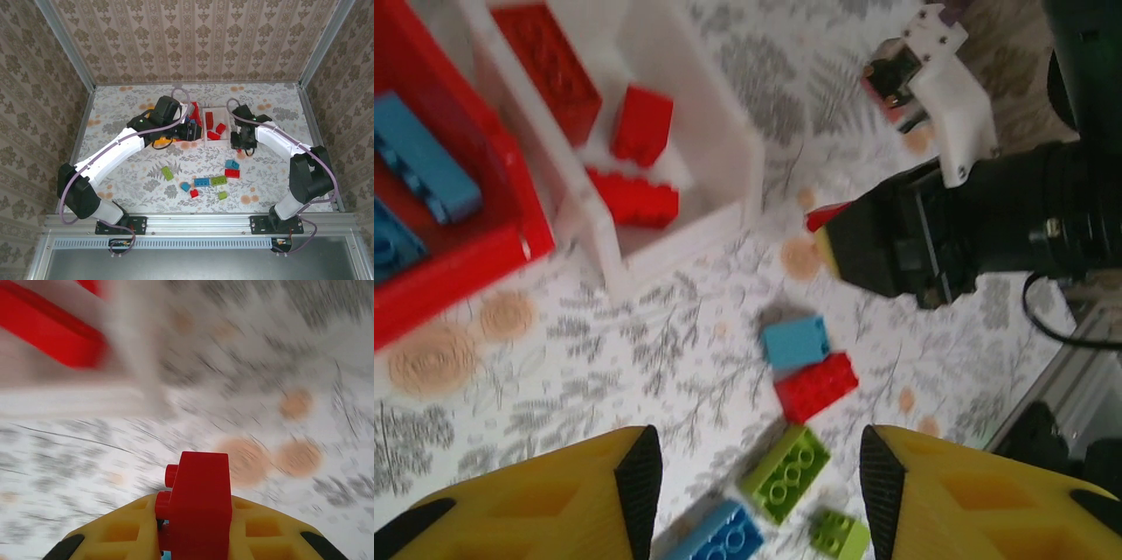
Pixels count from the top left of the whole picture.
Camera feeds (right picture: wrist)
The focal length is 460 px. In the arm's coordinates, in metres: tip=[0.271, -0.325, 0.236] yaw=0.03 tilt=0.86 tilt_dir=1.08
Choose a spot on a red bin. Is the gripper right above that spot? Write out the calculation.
Red bin: pixel (456, 263)
Spot straight below the gripper: (581, 422)
Gap right in the image ~ -0.073 m
Gap up in the image ~ 0.077 m
Image right, in the arm's axes = (cos(yaw), sin(yaw)) = (cos(0.03), sin(0.03)) = (1.000, 0.030)
Image up, in the arm's axes = (-sin(yaw), cos(yaw)) = (-0.030, 1.000)
Move = gap right * image right + gap up * image up = -0.073 * (1.000, 0.030) + 0.077 * (-0.030, 1.000) = (-0.075, 0.075) m
New position = tip + move = (0.271, -0.325) + (-0.075, 0.075) = (0.196, -0.250) m
Distance to move = sqrt((-0.075)**2 + 0.075**2) = 0.106 m
Lined up (within 0.02 m)? 0.106 >= 0.02, so no
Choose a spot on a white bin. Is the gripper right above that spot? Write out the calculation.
White bin: pixel (725, 141)
Spot straight below the gripper: (581, 422)
Gap right in the image ~ 0.064 m
Gap up in the image ~ 0.175 m
Image right, in the arm's axes = (cos(yaw), sin(yaw)) = (cos(0.03), sin(0.03)) = (1.000, 0.030)
Image up, in the arm's axes = (-sin(yaw), cos(yaw)) = (-0.030, 1.000)
Move = gap right * image right + gap up * image up = 0.064 * (1.000, 0.030) + 0.175 * (-0.030, 1.000) = (0.059, 0.177) m
New position = tip + move = (0.271, -0.325) + (0.059, 0.177) = (0.330, -0.148) m
Distance to move = sqrt(0.059**2 + 0.177**2) = 0.187 m
Lined up (within 0.02 m)? 0.187 >= 0.02, so no
